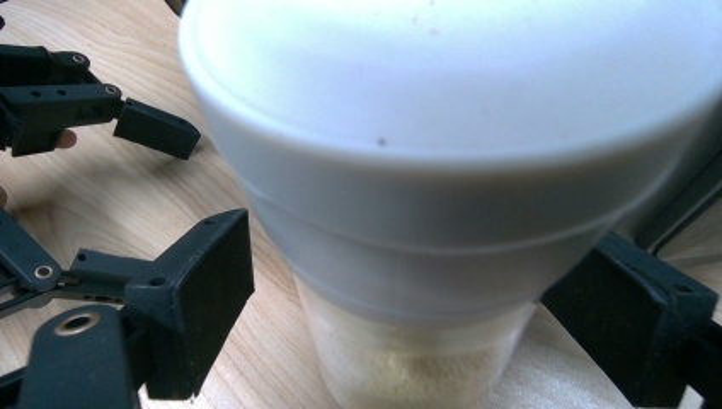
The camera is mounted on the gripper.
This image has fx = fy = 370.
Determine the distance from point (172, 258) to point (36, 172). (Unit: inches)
~7.7 inches.

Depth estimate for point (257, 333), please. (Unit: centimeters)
~13.5 centimeters.

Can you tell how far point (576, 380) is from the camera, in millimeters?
~114 millimeters.

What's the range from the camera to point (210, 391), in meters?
~0.124 meters.

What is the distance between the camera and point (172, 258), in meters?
~0.066 meters.

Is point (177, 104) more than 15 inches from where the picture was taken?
No.

